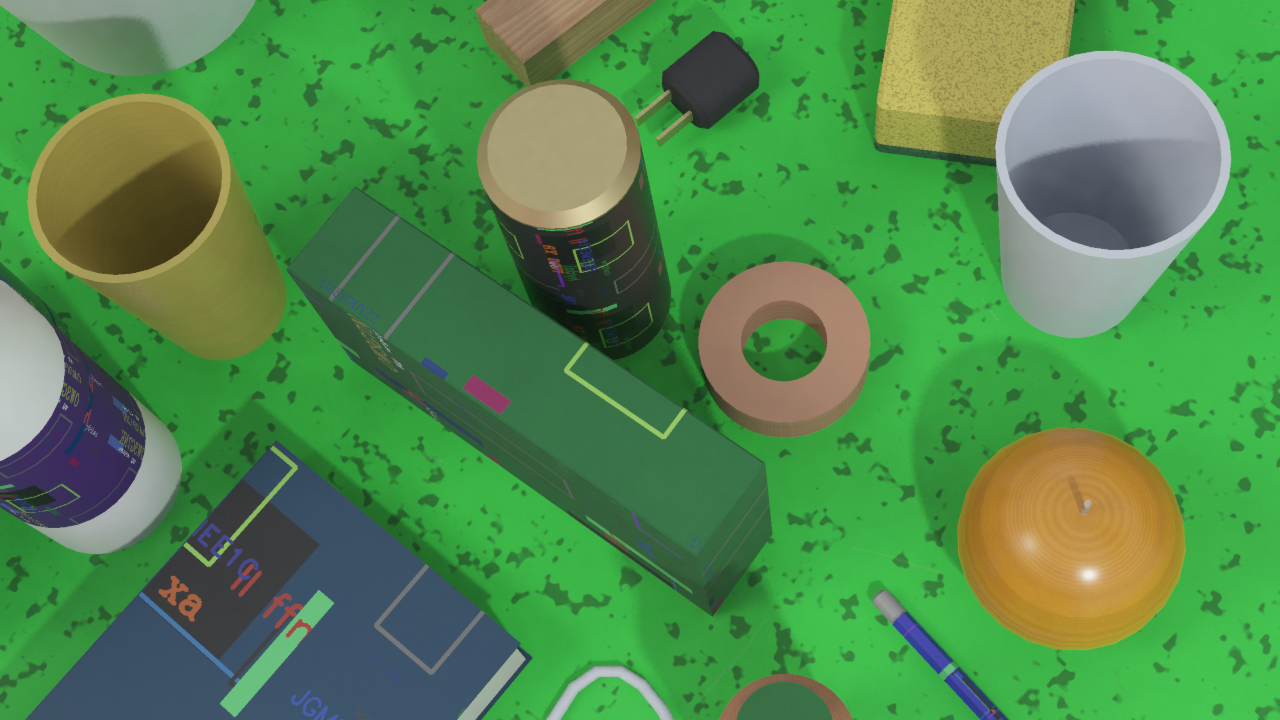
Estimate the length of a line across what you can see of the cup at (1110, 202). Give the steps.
True size ~ 7.3 cm
Edges: (1004, 112), (1175, 257)
Apparent size = sqrt((1175 - 1004)**2 + (257 - 112)**2) = 224 px
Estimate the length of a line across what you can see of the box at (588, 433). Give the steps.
True size ~ 19.1 cm
Edges: (312, 237), (757, 553)
Apparent size = sqrt((757 - 312)**2 + (553 - 237)**2) = 546 px
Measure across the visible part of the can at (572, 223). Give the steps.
True size ~ 5.1 cm
Edges: (509, 249), (650, 192)
Apparent size = sqrt((650 - 509)**2 + (249 - 192)**2) = 152 px
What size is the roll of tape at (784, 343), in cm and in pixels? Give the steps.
True size ~ 6.6 cm
Edges: (784, 262), (784, 437)
Apparent size = 437 - 262 = 175 px
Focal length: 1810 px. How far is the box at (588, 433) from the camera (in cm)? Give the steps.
Depth = focal length * true size / apparent size = 1810 * 19.1 / 546 = 63.3 cm
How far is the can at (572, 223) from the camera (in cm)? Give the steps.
Depth = focal length * true size / apparent size = 1810 * 5.1 / 152 = 60.7 cm
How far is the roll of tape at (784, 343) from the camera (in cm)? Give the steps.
Depth = focal length * true size / apparent size = 1810 * 6.6 / 175 = 68.3 cm
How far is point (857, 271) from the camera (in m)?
0.697
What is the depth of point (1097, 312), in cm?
64.4
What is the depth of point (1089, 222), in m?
0.690
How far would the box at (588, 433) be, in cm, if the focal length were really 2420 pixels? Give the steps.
Depth = focal length * true size / apparent size = 2420 * 19.1 / 546 = 84.7 cm
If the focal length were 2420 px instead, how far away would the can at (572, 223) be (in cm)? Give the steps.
Depth = focal length * true size / apparent size = 2420 * 5.1 / 152 = 81.2 cm
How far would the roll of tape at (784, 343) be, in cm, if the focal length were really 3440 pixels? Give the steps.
Depth = focal length * true size / apparent size = 3440 * 6.6 / 175 = 129.7 cm
